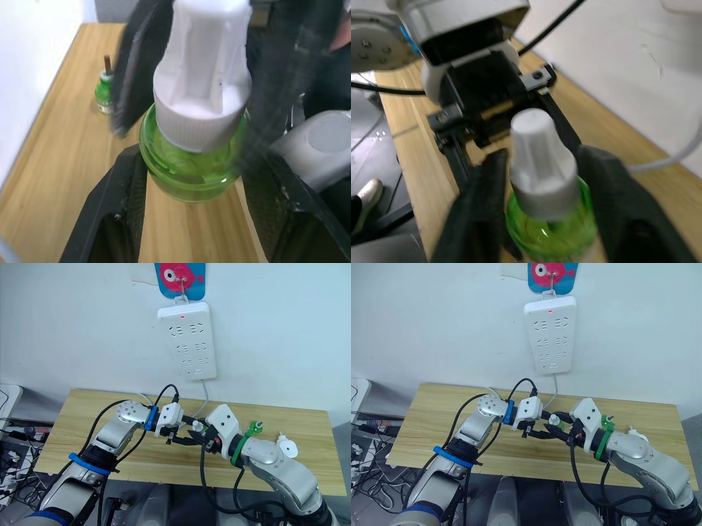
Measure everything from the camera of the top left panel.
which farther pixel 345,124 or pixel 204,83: Pixel 345,124.
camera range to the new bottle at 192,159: 70 mm.
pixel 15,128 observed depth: 241 mm.
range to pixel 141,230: 70 mm.
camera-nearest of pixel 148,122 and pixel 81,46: Pixel 148,122.
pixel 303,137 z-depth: 332 mm.
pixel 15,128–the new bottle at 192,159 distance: 254 mm.
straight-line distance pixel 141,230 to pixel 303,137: 339 mm.
